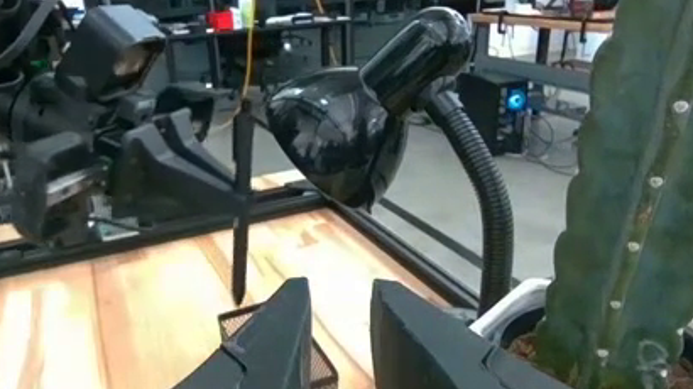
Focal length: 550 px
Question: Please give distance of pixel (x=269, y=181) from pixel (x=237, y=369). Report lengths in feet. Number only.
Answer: 2.8

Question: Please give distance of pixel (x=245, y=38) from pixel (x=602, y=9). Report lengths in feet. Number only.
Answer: 7.2

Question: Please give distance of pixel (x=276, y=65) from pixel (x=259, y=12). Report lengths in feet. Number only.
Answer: 1.3

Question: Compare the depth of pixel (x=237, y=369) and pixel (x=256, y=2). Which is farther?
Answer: pixel (x=256, y=2)

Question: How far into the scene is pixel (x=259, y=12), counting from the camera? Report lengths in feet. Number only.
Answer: 12.6

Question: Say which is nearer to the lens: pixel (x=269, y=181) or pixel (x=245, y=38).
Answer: pixel (x=269, y=181)

